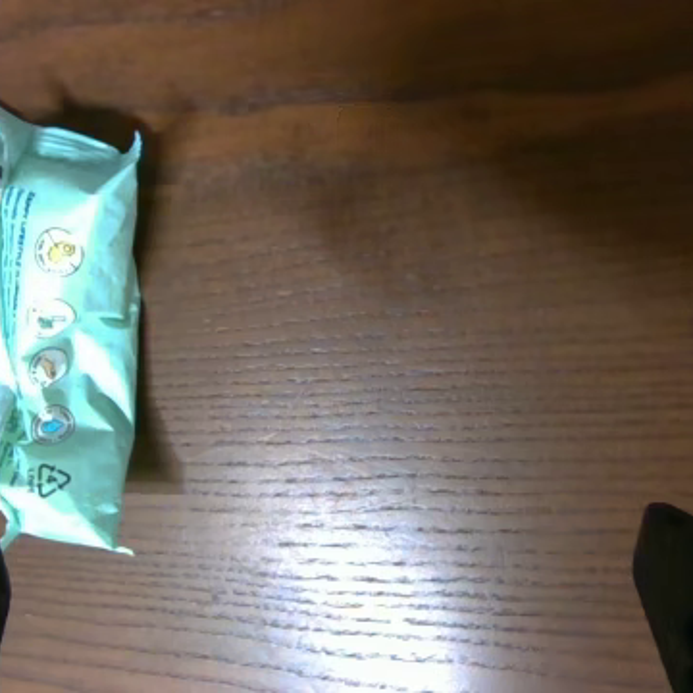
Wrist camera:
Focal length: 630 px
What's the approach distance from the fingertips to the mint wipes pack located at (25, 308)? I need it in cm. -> That'd be 8.6 cm.
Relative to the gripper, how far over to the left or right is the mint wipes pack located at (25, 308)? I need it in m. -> Estimate: 0.076 m left.
